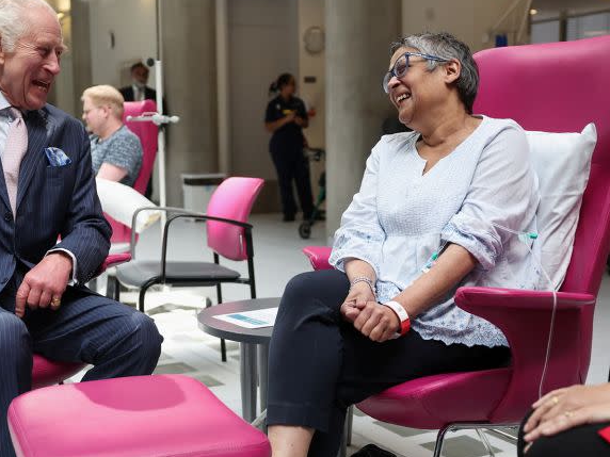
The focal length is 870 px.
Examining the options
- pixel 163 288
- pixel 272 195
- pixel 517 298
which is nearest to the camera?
pixel 517 298

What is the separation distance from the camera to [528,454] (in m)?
1.36

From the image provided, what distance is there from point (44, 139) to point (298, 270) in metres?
3.94

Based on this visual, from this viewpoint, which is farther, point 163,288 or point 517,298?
point 163,288

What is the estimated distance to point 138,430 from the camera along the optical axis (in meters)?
1.48

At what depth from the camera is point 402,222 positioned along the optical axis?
2.25m

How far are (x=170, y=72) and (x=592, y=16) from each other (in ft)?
31.0

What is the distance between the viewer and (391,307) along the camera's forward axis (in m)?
1.99

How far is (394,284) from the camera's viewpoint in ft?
7.12

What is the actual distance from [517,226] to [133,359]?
998mm

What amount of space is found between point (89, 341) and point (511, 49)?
1.42m

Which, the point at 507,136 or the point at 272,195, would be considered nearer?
the point at 507,136

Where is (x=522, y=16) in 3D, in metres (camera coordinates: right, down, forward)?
(2.04, -2.00, 8.40)

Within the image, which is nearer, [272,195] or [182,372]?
[182,372]

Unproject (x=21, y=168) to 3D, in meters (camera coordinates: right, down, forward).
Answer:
(-0.73, -0.15, 2.20)

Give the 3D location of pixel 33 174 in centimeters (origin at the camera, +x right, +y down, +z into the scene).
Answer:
(-70, -14, 221)

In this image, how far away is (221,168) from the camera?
10.8 meters

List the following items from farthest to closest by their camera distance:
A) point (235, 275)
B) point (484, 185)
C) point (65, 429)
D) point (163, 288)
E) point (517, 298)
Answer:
1. point (163, 288)
2. point (235, 275)
3. point (484, 185)
4. point (517, 298)
5. point (65, 429)

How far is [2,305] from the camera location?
2130 millimetres

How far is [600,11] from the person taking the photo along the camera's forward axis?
16116 mm

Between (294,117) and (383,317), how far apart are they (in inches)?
275

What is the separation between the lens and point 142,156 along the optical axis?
446cm

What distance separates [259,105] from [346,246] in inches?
351
